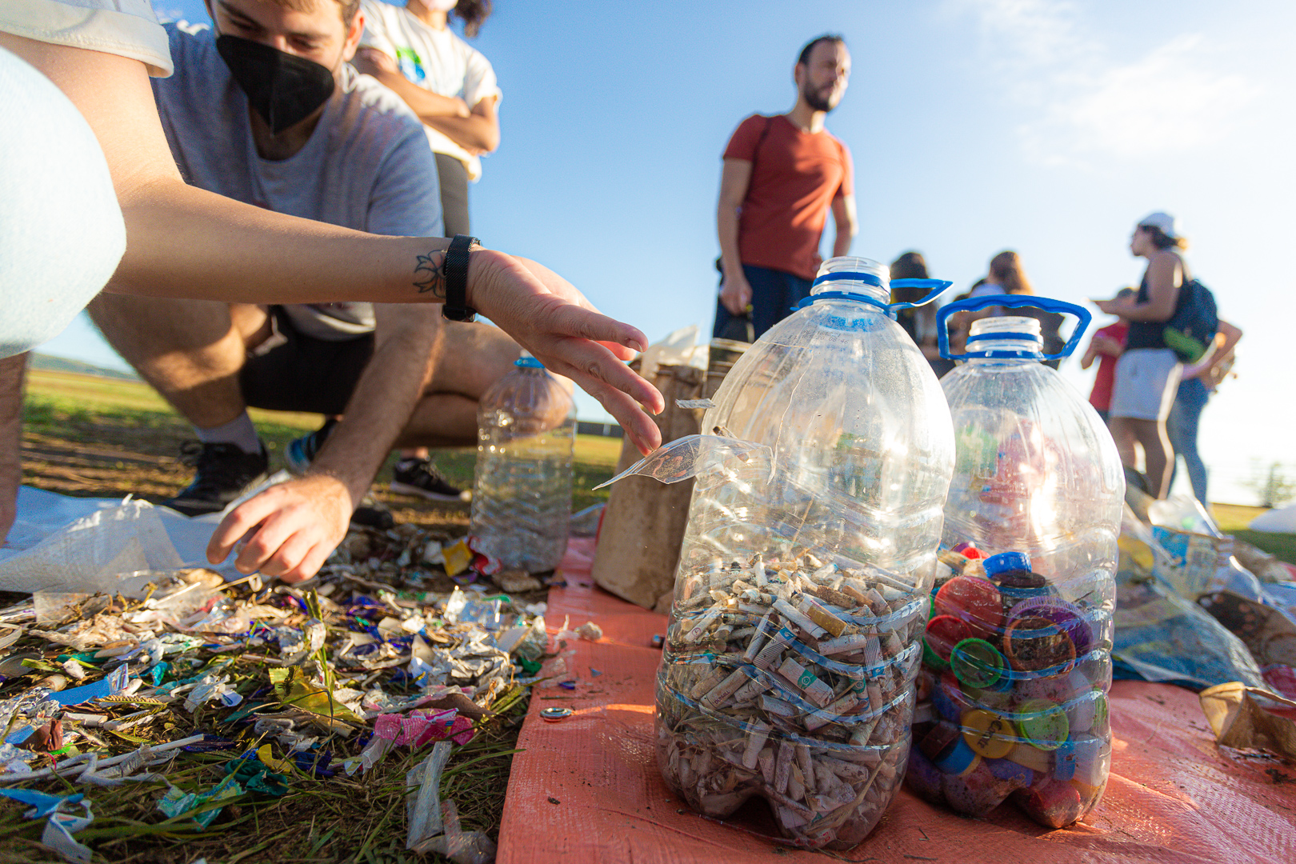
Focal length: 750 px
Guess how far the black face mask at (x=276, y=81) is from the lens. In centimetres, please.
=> The black face mask at (x=276, y=81) sits about 80.9cm away.
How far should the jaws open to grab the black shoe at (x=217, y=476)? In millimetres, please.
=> I'd say 81mm.
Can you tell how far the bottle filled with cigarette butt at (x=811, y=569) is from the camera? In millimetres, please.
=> It's 466mm away.
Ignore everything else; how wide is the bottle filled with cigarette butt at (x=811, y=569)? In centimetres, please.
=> About 15.6cm, judging by the image.
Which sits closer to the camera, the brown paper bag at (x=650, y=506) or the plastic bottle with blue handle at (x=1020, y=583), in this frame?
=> The plastic bottle with blue handle is closer.
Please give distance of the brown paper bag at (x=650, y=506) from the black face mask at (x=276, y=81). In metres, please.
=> 0.609m
